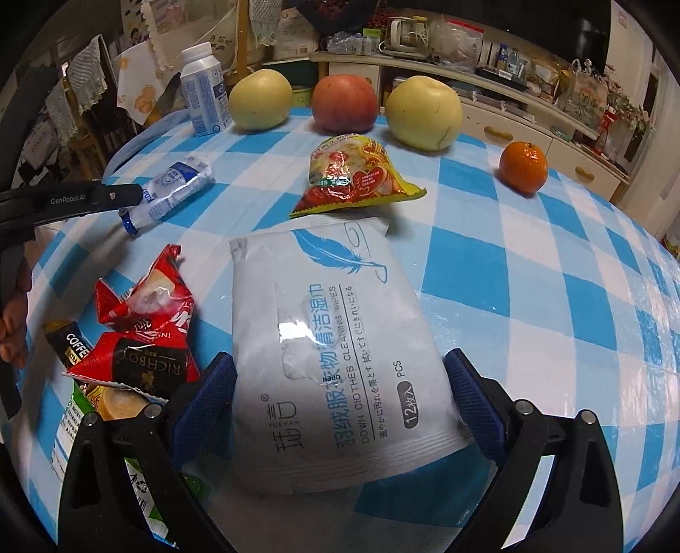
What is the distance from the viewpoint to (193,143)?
27.2 centimetres

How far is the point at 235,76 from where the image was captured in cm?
91.2

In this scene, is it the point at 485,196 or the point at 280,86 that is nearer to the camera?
the point at 485,196

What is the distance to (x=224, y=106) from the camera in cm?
27.0

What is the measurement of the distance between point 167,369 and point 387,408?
92 millimetres

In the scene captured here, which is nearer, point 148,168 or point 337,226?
point 337,226

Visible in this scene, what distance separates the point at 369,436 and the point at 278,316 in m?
0.06

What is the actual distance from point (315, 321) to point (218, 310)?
6.3 cm

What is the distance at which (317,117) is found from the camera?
9.52 inches

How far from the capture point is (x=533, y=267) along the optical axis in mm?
149

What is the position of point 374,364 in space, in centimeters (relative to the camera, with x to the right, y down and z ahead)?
(1.2, 3.1, 9.5)

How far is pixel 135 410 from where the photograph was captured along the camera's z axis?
86mm

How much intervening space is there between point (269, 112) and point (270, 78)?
43 mm

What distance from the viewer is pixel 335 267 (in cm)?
12.1

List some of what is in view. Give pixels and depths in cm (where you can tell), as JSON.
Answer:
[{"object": "crumpled white-and-blue plastic wrapper", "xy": [174, 187], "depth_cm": 17.3}, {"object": "green packet", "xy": [80, 421]}, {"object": "coffee sachet", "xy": [70, 349]}, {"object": "yellow-red snack bag", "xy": [357, 174], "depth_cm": 15.2}]

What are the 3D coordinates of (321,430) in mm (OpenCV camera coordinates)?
(-7, 52, 81)

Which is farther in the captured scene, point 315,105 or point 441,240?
point 315,105

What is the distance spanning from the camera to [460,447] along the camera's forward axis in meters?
0.08
